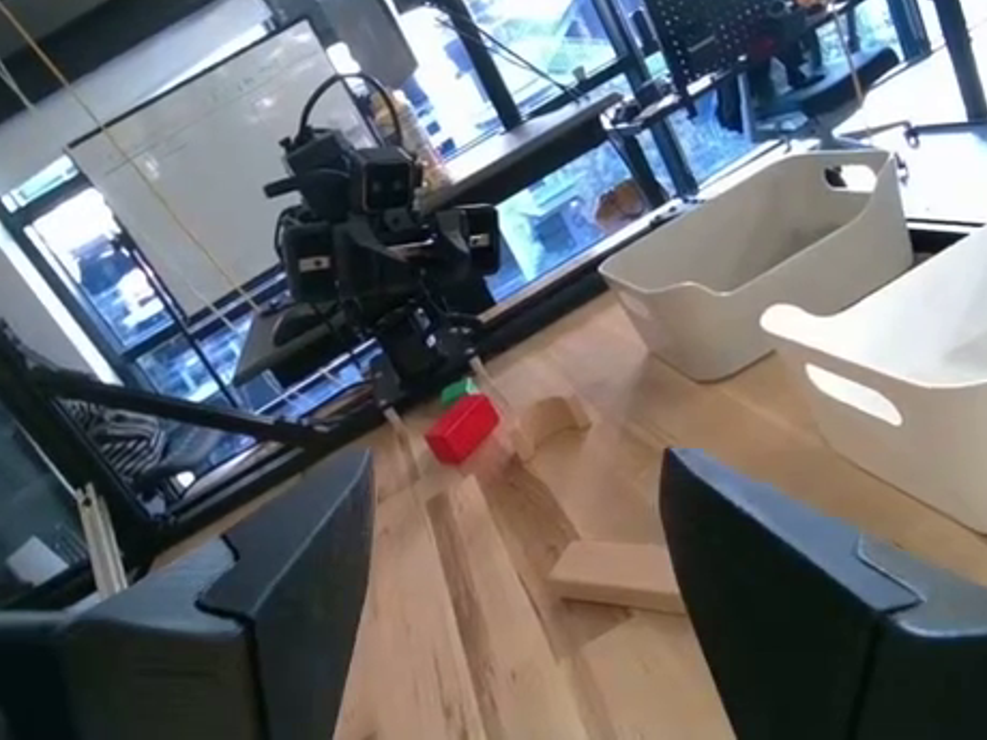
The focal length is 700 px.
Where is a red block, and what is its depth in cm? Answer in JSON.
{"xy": [462, 427], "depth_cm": 58.9}
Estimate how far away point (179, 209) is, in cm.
292.9
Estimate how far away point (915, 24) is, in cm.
319.7
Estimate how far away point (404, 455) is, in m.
0.66
